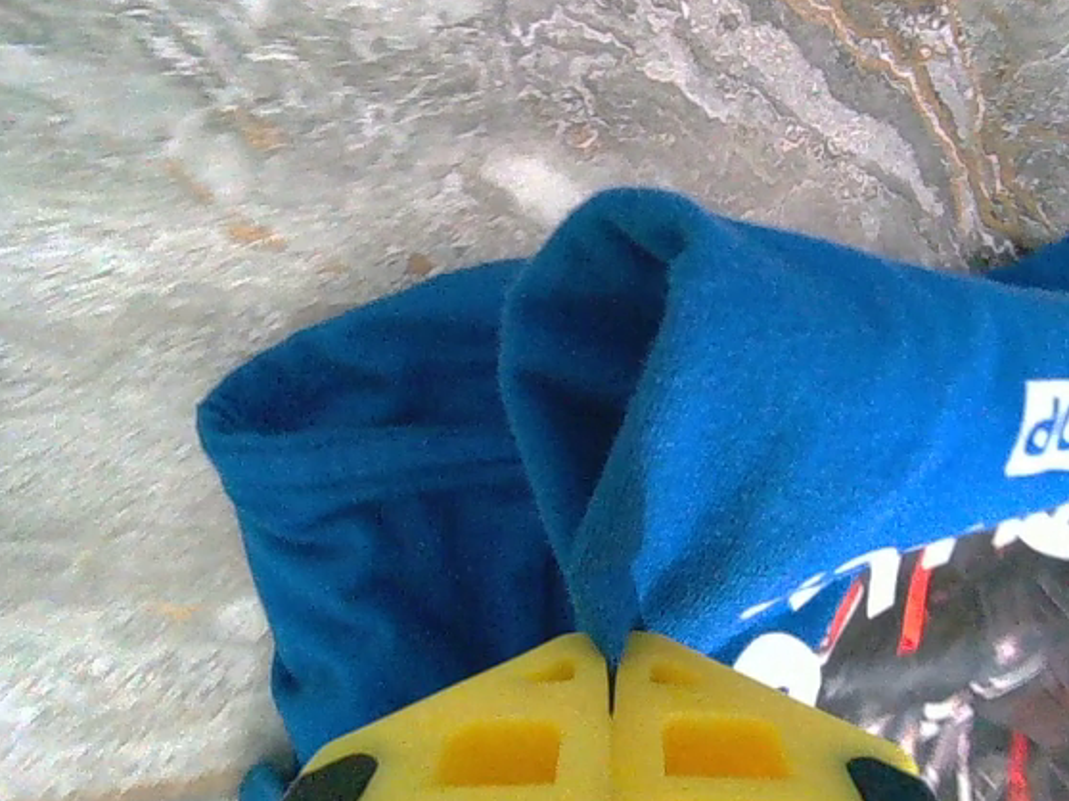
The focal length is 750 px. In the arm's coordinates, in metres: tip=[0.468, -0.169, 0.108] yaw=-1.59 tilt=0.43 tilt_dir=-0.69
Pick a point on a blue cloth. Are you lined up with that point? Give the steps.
Blue cloth: at (799, 437)
Spot straight below the gripper: (515, 523)
Gap right in the image ~ 0.028 m
Gap up in the image ~ 0.028 m
Image right, in the arm's axes = (cos(yaw), sin(yaw)) = (cos(-1.59), sin(-1.59)) = (-0.019, -1.000)
Image up, in the arm's axes = (-sin(yaw), cos(yaw)) = (1.000, -0.019)
Move = gap right * image right + gap up * image up = 0.028 * (-0.019, -1.000) + 0.028 * (1.000, -0.019) = (0.027, -0.029) m
Goal = tip + move = (0.468, -0.169) + (0.027, -0.029) = (0.495, -0.198) m
Length of the move = sqrt(0.027**2 + (-0.029)**2) = 0.040 m
Lined up (within 0.02 m)? 0.040 >= 0.02, so no
